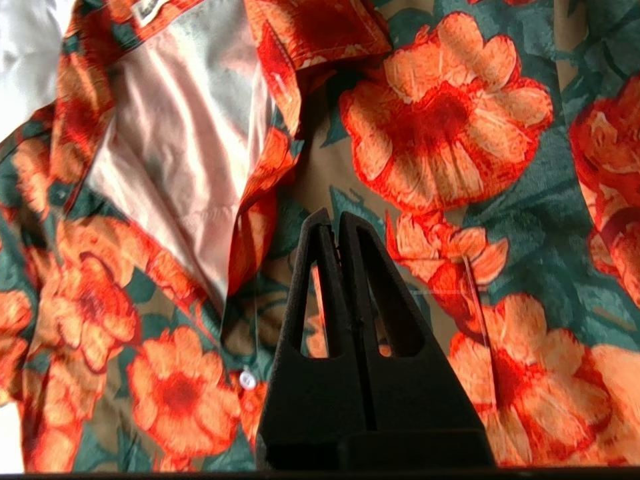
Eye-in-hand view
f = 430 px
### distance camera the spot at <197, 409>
30.2 centimeters.

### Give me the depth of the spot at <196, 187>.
29.6 centimeters.

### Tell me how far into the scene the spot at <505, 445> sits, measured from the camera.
23.5 centimeters.

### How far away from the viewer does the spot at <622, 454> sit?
21.4 centimeters.

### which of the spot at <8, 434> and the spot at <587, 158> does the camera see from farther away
The spot at <8, 434>.

